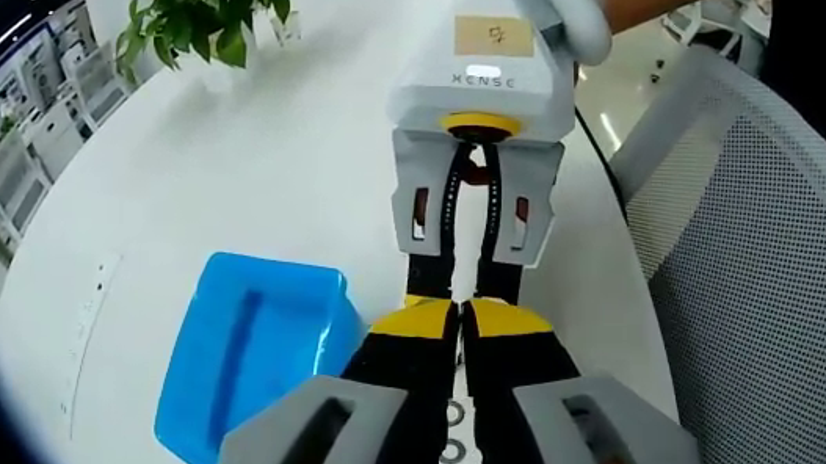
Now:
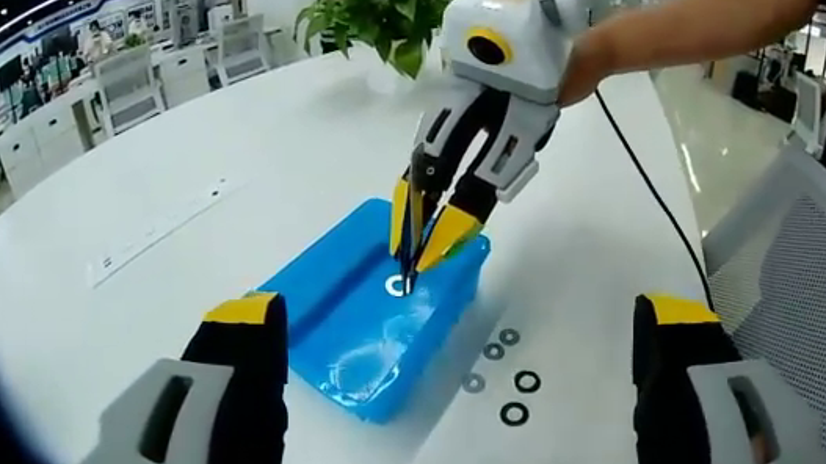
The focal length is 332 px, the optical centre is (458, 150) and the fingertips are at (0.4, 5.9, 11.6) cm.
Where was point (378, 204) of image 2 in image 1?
[224, 259]
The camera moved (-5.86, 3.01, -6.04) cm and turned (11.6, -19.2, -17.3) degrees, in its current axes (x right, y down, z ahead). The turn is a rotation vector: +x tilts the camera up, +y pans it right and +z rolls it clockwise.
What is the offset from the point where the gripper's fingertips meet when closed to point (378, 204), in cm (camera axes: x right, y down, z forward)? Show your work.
In image 1: (224, 259)
Lens distortion: large, but it mostly cancels out here
With the camera's turn undone = (224, 259) rotated by (-11.6, 19.2, 17.3) degrees = (326, 259)
Disparity in y = 259 - 204 = 55 px
Pixels from centre = 259 - 150 = 109 px
Depth = (focal length * move down - pixels from centre * move ahead) / disparity = (332 * 3.01 - 109 * (-6.04)) / 55 = (999.32 - (-658.36)) / 55 = 1657.68 / 55 = 30.1 cm
Right of the camera ~ -7.5 cm
Down from the camera ~ 5.1 cm
From the fingertips = (right, down, depth) - fingertips = (-7.5, 5.1, 30.1) - (0.4, 5.9, 11.6) = (-7.9, -0.8, 18.5) cm
Between the fingers? no
